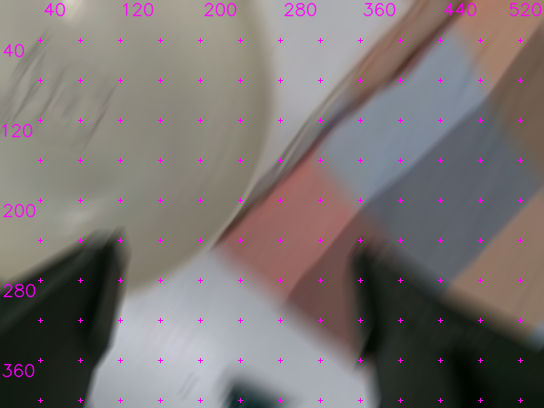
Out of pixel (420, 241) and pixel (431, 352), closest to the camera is pixel (431, 352).
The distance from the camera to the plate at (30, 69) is 0.254 metres.
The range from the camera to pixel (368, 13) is 0.303 metres.
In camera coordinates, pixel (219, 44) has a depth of 0.278 metres.
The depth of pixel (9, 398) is 0.090 metres.
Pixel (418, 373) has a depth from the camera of 0.096 metres.
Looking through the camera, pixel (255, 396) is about 0.374 metres away.
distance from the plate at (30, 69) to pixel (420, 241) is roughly 0.251 metres
